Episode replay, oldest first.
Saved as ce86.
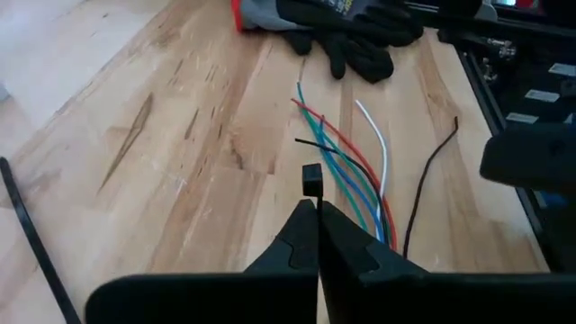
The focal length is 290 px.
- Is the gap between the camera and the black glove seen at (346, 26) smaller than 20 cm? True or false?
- False.
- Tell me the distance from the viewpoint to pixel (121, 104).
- About 24.2 cm.
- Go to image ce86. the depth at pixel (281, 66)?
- About 30.3 cm.
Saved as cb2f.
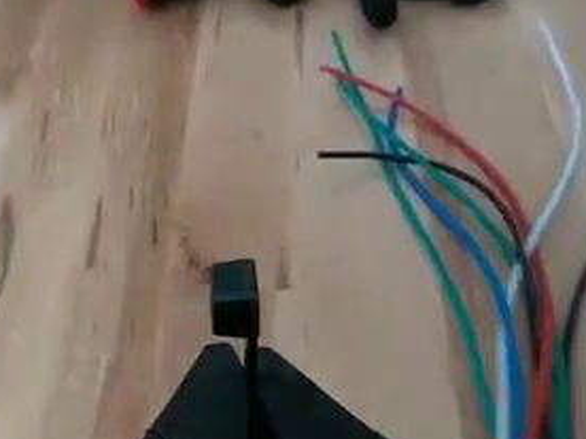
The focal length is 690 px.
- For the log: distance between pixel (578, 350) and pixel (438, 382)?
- About 3.7 cm.
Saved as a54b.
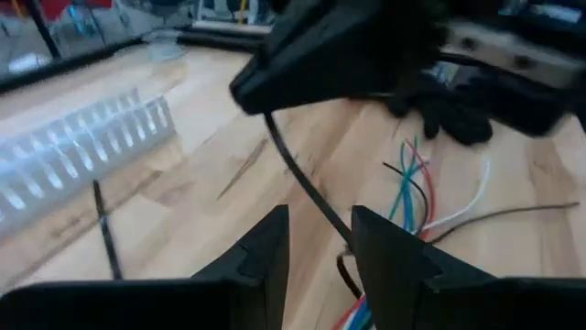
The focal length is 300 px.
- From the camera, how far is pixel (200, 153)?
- About 31.0 cm.
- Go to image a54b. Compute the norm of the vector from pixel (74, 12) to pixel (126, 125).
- About 350.7 cm.
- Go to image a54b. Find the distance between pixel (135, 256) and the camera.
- About 21.3 cm.
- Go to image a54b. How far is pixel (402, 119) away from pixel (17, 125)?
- About 48.0 cm.
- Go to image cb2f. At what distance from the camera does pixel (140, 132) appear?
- About 29.2 cm.
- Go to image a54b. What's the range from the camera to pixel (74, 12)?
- About 281.7 cm.
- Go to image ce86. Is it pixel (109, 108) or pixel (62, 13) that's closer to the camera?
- Pixel (109, 108).
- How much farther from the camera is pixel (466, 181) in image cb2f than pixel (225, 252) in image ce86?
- 6.6 cm.
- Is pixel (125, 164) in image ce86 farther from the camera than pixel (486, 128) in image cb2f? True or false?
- False.
